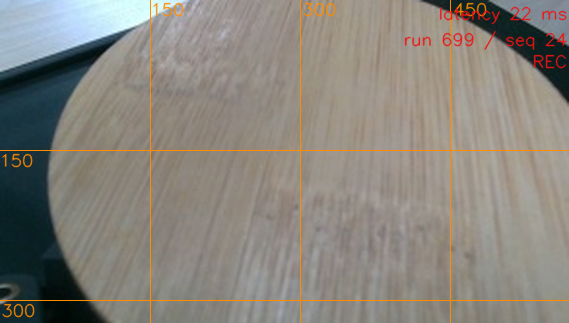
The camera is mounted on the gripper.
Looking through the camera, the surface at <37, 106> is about 22 cm away.
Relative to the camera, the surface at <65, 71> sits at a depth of 23 cm.
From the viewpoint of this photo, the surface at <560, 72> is 26 cm away.
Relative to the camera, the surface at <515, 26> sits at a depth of 30 cm.
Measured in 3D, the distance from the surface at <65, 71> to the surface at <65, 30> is 7 cm.
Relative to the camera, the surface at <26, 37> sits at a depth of 27 cm.
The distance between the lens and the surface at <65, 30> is 27 cm.
